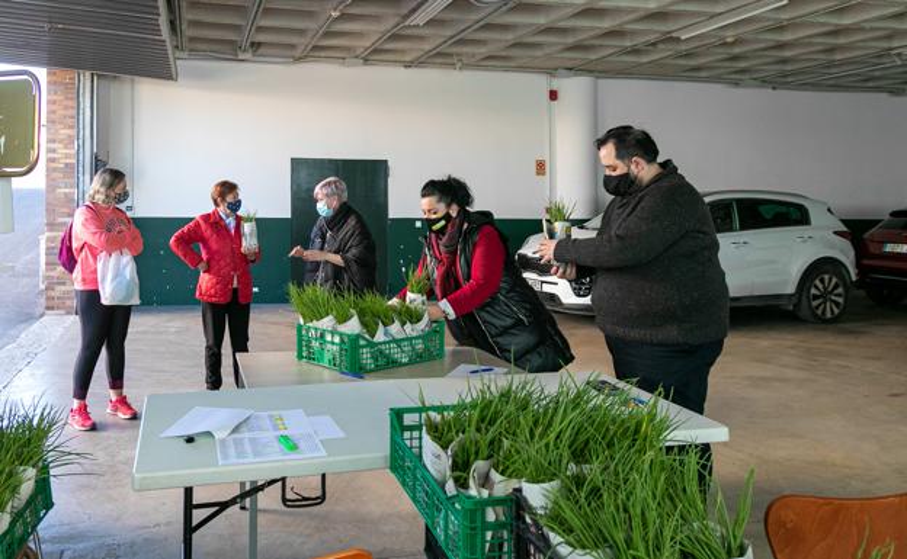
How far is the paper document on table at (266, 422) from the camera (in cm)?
245.7
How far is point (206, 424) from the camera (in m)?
2.38
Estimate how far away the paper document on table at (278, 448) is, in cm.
220.9
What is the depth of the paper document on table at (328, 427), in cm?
243.0
